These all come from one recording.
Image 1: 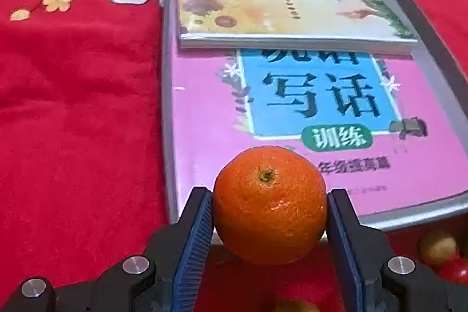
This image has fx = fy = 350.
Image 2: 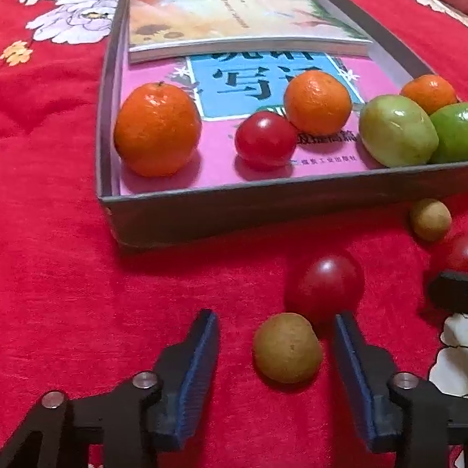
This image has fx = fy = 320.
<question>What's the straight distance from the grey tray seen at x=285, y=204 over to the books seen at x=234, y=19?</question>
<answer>19.9 centimeters</answer>
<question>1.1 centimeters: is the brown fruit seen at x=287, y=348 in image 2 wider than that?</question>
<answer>Yep</answer>
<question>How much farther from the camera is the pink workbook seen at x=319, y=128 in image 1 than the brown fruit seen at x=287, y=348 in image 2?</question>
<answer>11.9 centimeters</answer>
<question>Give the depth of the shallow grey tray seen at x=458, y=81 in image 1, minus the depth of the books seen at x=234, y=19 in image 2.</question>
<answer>3.5 centimeters</answer>
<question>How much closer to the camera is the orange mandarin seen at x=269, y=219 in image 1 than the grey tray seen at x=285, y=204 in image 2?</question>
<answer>3.5 centimeters</answer>
